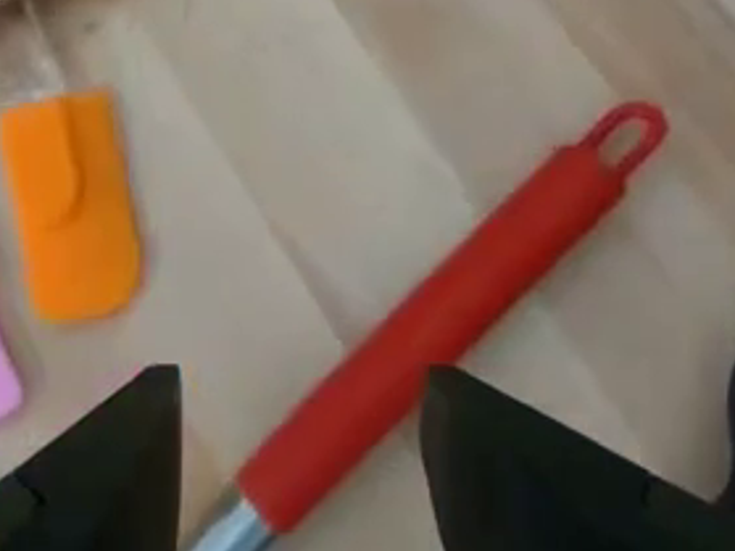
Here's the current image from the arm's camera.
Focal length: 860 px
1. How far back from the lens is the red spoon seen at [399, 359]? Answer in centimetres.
20.1cm.
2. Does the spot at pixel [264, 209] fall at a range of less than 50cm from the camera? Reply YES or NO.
YES.
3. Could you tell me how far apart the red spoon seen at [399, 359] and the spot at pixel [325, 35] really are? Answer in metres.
0.088m.
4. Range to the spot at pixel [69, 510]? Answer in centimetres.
6.5cm.
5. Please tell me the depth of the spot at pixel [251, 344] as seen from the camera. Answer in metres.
0.217m.
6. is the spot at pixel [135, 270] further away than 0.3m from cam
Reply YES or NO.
NO.
